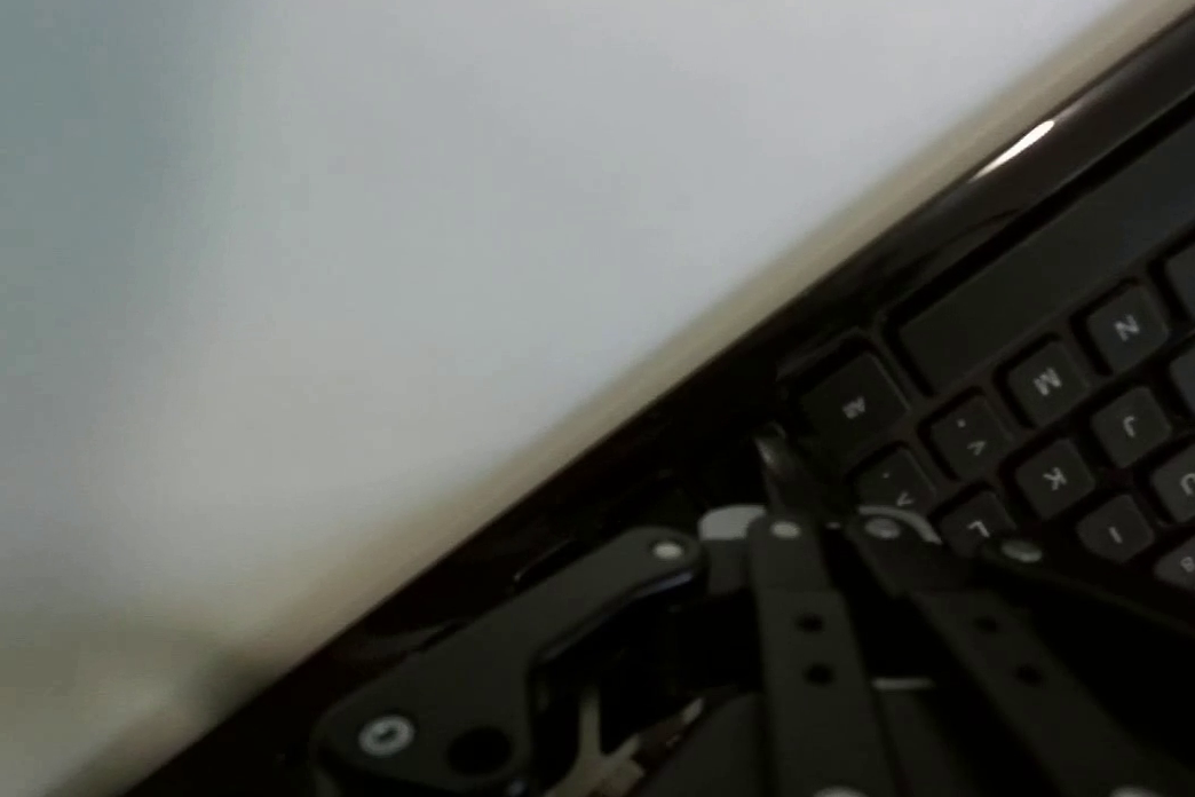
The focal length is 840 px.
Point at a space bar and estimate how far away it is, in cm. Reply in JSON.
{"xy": [1125, 221], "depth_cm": 16.8}
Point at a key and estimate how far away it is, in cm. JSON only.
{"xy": [854, 404], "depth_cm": 17.4}
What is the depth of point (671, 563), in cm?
11.7
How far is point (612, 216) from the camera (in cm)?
17.0
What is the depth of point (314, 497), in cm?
18.0
